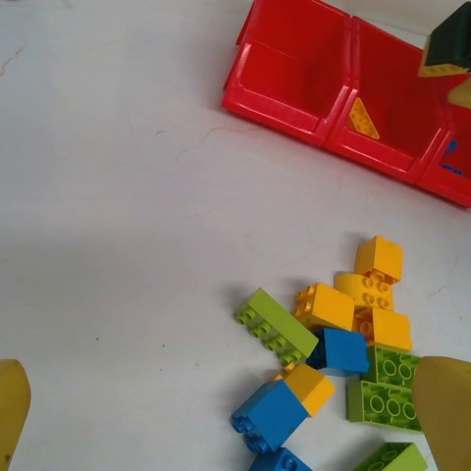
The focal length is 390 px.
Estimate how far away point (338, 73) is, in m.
0.413
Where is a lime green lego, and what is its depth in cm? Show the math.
Location: (284, 336)
Edge pixels: (246, 300), (305, 356)
Size in pixels = √((305 - 246)² + (356 - 300)²) = 81 px
Actual size ≈ 6.3 cm
Distance from the camera = focal length × actual size / size in pixels = 390 × 6.3 / 81 = 30.3 cm
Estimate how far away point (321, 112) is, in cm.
42.0
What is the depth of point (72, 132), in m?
0.359
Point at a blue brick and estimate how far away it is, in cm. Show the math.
Location: (268, 417)
Edge pixels: (245, 441), (294, 394)
Size in pixels = √((294 - 245)² + (441 - 394)²) = 68 px
Actual size ≈ 5.0 cm
Distance from the camera = focal length × actual size / size in pixels = 390 × 5.0 / 68 = 28.7 cm
